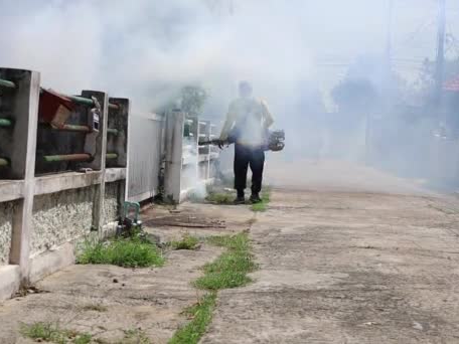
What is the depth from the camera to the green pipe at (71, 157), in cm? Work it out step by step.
Edges: (43, 158), (92, 156)
True size parallel to the image plane ≈ 35.0 cm
Size in the image = √((92 − 43)² + (158 − 156)²) = 49 px
Focal length ≈ 720 px
Depth = focal length × true size ÷ size in the image = 720 × 35.0 ÷ 49 = 514.3 cm
